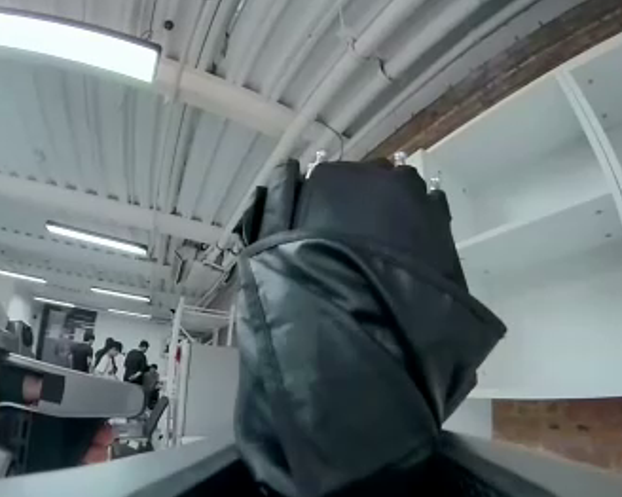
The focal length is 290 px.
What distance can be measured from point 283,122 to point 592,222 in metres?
1.667

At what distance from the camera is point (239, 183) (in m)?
2.621

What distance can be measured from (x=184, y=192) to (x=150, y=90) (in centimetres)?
155.6

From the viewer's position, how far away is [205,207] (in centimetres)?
306.1

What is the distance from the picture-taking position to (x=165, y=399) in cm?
224.9

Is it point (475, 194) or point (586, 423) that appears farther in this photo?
point (475, 194)

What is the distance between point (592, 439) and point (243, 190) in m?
2.858

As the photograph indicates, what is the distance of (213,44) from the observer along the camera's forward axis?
142.9cm

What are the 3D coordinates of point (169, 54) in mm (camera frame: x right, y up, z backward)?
(-840, 1154, -1479)

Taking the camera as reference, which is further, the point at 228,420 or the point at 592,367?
the point at 228,420

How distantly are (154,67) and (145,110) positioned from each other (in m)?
0.805

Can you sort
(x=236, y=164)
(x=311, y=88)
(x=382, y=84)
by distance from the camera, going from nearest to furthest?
1. (x=382, y=84)
2. (x=311, y=88)
3. (x=236, y=164)

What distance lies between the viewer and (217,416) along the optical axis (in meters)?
2.226

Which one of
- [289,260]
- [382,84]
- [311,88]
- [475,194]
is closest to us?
[289,260]

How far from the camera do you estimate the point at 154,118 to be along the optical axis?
1.930m

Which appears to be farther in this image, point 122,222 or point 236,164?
point 122,222

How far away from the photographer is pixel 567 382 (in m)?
0.436

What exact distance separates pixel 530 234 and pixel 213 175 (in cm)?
253.6

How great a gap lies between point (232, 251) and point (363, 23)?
2.330m

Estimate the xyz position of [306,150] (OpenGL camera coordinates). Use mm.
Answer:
(-34, 588, -1703)

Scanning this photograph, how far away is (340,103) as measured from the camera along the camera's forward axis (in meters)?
1.411

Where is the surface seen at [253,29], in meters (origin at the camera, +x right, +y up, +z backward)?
(-0.326, 1.169, -1.357)

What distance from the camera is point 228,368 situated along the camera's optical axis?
247.1cm
